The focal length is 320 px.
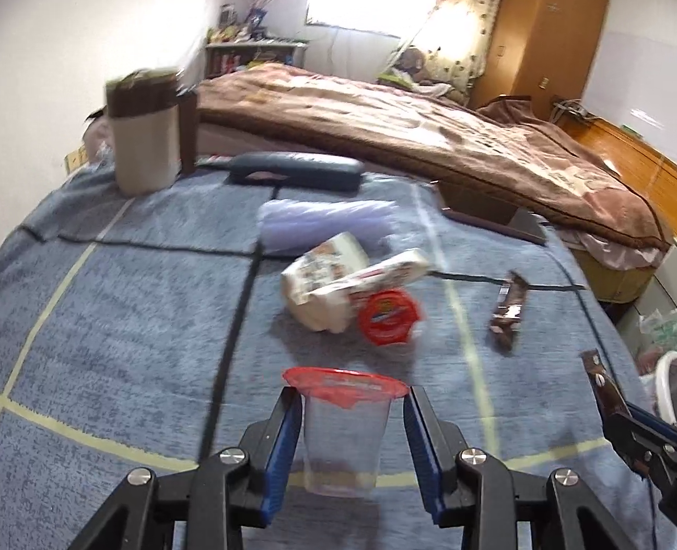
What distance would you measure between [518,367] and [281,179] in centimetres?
28.2

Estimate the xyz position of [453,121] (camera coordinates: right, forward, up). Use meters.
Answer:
(0.483, 1.230, 0.678)

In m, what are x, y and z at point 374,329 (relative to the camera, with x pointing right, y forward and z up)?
(0.022, 0.190, -0.033)

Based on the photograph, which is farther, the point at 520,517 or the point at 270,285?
the point at 270,285

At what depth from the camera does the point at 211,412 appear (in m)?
0.145

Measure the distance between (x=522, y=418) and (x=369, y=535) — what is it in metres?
0.121

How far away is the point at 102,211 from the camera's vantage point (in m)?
0.257

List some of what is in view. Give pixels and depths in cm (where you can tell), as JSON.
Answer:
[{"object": "beige canister", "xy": [144, 129], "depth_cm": 25.0}, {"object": "crumpled white wrapper", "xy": [335, 281]}, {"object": "blue checked cloth", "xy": [95, 317], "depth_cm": 17.2}, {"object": "torn red foil lid", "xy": [345, 383], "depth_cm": 10.4}, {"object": "dark case", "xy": [299, 168], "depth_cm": 33.0}]

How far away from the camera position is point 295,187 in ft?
1.086

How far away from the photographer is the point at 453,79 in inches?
86.40

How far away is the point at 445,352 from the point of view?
0.653 feet

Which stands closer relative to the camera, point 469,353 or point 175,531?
point 175,531

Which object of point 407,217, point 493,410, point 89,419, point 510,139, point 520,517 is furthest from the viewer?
point 510,139

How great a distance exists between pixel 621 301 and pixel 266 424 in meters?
1.189

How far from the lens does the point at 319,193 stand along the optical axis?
13.05 inches

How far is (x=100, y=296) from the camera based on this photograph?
0.186m

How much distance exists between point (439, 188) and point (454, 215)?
53mm

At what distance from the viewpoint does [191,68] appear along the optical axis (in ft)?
5.695
